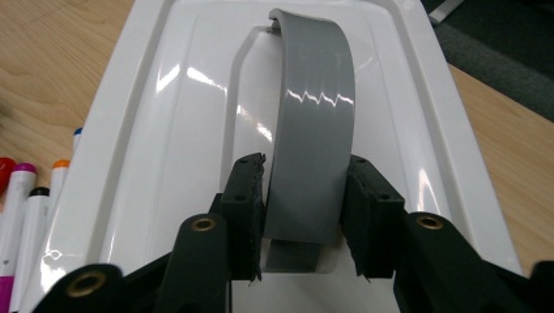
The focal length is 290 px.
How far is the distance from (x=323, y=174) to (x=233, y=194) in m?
0.03

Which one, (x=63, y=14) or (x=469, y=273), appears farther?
(x=63, y=14)

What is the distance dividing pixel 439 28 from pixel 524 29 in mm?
459

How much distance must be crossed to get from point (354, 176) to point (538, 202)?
290mm

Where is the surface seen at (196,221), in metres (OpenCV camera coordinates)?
(-0.020, 0.016, 0.072)

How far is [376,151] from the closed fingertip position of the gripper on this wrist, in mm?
84

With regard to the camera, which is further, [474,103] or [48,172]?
[474,103]

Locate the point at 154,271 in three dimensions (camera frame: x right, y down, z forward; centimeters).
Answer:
(-2.8, 2.6, 6.5)

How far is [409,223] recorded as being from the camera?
0.07 m

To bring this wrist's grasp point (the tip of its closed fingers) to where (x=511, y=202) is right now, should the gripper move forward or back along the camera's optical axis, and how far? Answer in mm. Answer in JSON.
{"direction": "forward", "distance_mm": 154}

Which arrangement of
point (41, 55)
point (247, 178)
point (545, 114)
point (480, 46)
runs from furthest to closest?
point (480, 46)
point (545, 114)
point (41, 55)
point (247, 178)

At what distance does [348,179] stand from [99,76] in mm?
302

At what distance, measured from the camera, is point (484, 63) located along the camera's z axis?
1.30 m

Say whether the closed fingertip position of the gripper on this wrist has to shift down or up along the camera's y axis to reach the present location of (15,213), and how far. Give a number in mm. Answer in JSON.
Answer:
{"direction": "down", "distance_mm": 38}

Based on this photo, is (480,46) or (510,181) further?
(480,46)

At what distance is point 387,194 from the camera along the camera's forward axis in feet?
0.26

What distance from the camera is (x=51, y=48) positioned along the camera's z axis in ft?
1.00

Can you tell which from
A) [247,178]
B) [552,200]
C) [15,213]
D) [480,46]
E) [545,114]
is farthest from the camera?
[480,46]

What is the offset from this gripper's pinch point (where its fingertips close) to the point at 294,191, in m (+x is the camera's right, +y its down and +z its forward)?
(-0.003, 0.005, -0.019)

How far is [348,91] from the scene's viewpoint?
3.87 inches

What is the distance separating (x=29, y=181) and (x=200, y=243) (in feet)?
0.82

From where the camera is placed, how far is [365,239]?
0.08m

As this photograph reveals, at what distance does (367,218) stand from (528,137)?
0.34m

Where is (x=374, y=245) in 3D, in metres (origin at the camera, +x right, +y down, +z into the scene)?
(0.027, 0.024, 0.077)

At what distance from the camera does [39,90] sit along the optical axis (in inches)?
11.02

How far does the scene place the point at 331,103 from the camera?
95mm

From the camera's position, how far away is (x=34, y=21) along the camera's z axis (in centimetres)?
32.0
